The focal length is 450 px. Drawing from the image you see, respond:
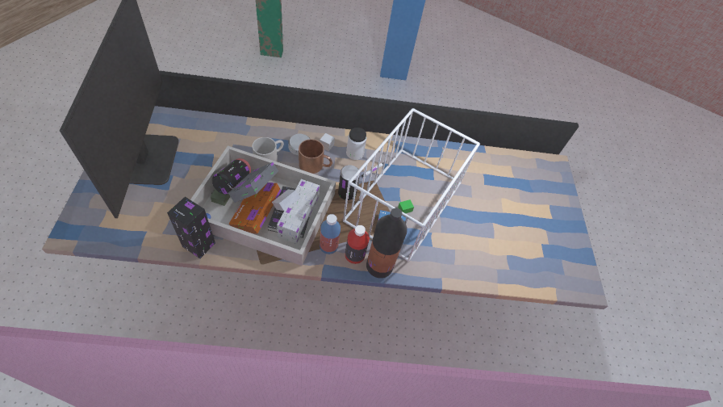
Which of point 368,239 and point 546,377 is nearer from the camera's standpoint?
point 546,377

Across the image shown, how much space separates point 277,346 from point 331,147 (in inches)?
38.52

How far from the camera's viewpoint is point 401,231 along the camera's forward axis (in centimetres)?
121.7

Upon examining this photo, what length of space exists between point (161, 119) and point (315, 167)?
62.5cm

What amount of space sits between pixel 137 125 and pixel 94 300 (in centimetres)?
107.3

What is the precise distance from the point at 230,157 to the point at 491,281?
3.234ft

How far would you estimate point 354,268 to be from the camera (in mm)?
1422

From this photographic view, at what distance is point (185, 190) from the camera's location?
1.516m

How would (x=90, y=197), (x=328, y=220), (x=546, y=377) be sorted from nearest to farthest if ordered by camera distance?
(x=546, y=377) < (x=328, y=220) < (x=90, y=197)

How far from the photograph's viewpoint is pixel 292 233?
139.9cm

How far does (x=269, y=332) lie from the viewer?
2083mm

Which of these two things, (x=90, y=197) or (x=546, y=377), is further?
(x=90, y=197)

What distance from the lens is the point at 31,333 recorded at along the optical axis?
0.961 metres

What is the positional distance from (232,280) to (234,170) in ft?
3.009

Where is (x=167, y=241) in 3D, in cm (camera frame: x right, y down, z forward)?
(-60.9, 12.0, 140.2)

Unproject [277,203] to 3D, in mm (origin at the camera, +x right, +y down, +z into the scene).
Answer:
(-265, -1, 1415)

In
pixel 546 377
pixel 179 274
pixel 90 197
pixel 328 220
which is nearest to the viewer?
pixel 546 377

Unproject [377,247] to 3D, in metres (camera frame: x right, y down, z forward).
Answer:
(0.045, 0.126, 1.278)

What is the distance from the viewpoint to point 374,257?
132.5cm

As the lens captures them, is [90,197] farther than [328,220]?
Yes

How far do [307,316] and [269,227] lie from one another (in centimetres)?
84.1

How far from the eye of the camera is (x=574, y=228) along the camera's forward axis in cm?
160.7

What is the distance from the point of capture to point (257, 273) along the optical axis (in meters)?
1.396
